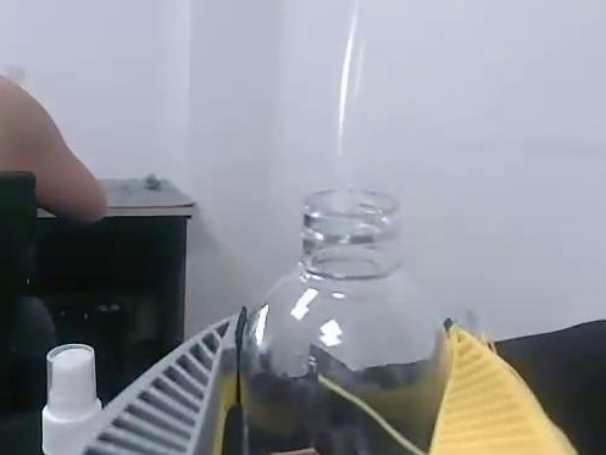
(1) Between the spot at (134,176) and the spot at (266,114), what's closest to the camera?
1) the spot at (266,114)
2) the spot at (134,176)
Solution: 1
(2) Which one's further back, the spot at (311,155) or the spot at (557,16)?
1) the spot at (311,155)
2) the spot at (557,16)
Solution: 1
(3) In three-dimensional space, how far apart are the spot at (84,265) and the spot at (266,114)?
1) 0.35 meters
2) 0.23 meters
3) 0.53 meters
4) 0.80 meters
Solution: 4
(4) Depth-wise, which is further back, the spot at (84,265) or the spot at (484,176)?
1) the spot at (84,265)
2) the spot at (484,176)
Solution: 1
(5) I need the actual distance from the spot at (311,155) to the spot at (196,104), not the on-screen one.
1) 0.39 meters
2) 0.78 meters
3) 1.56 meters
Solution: 2
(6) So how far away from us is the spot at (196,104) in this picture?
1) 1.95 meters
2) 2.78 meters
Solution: 1
